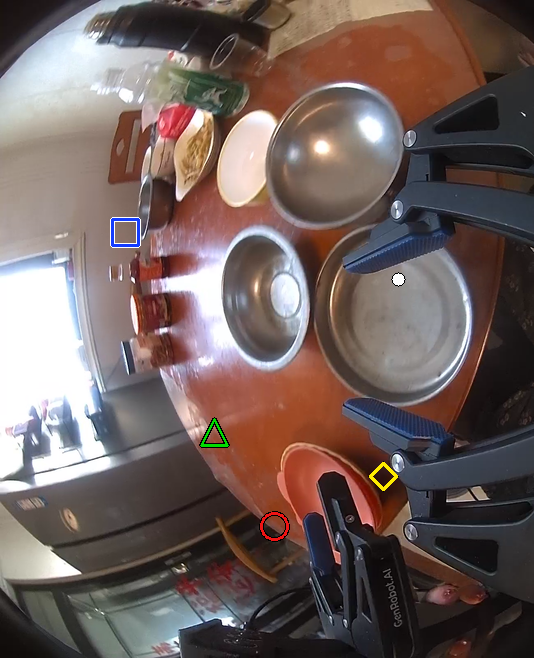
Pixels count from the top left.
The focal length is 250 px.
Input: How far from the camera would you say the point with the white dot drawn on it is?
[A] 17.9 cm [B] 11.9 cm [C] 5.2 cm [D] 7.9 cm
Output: [A] 17.9 cm
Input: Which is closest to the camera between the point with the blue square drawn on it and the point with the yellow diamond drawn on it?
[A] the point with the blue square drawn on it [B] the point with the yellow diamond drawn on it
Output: [B] the point with the yellow diamond drawn on it
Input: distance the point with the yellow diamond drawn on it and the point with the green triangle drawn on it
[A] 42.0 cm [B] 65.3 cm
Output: [A] 42.0 cm
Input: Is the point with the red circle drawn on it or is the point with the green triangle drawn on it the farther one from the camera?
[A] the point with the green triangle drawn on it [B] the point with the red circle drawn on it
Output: [A] the point with the green triangle drawn on it
